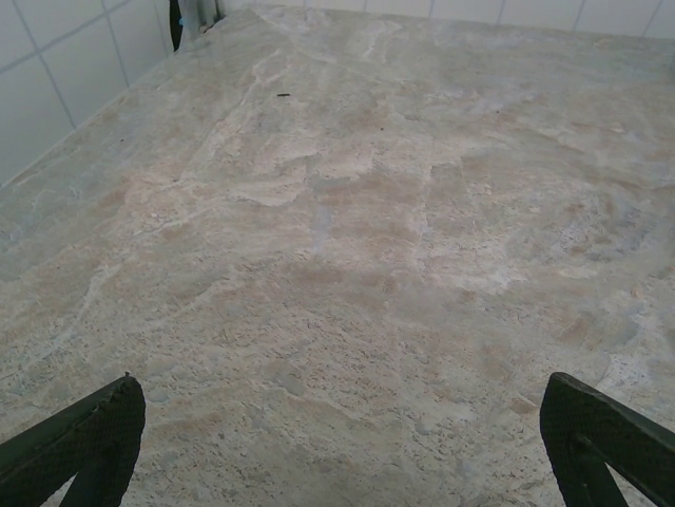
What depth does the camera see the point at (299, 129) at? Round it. 27 cm.
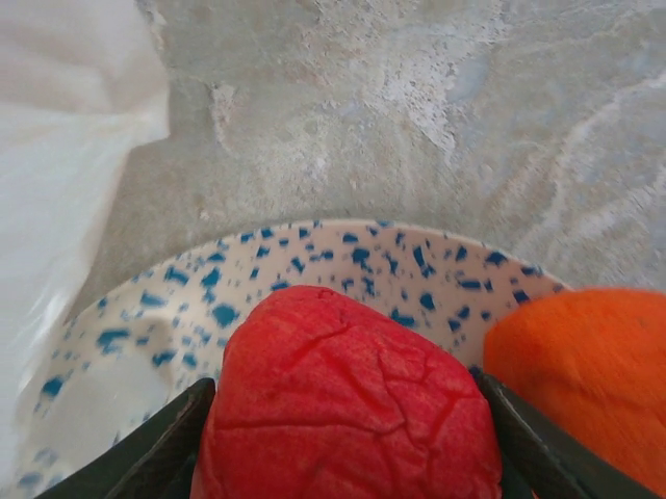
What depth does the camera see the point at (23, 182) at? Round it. 14 cm.
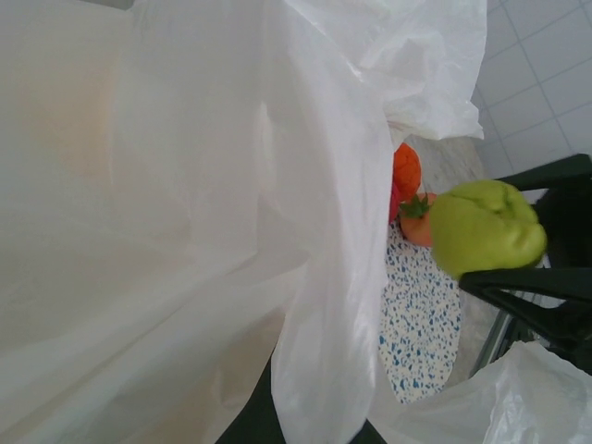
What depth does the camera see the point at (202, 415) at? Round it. 22 cm.
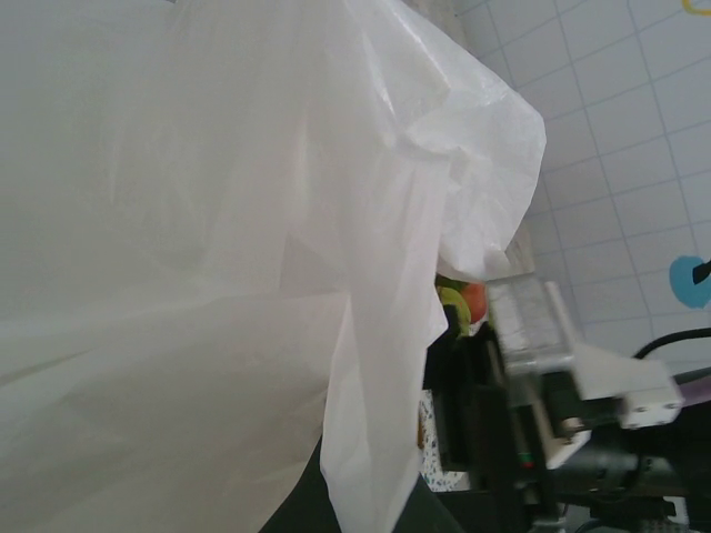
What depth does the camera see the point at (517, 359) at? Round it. 16 cm.
